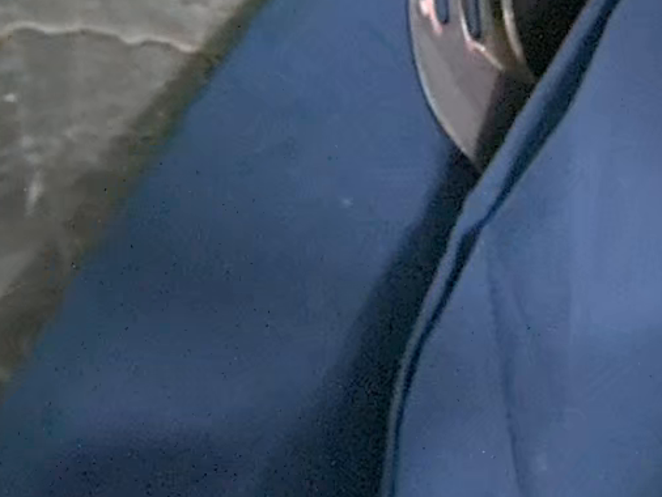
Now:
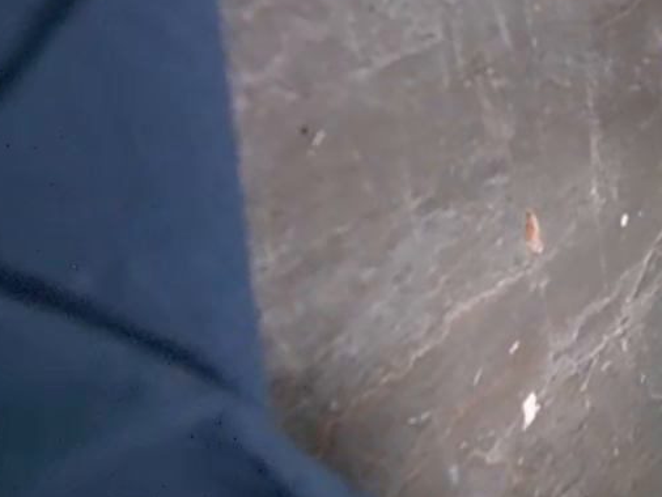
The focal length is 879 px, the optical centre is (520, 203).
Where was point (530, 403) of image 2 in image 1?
out of view
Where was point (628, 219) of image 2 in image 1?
out of view
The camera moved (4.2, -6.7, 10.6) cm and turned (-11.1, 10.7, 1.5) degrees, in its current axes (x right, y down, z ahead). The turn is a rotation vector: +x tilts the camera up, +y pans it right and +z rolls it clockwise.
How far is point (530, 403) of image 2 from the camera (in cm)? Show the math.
Match in image 1: out of view, so can't triangulate
Depth by eye: about 12.7 cm
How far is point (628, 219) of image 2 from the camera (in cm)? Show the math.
Match in image 1: out of view, so can't triangulate
Depth by eye: about 14.0 cm
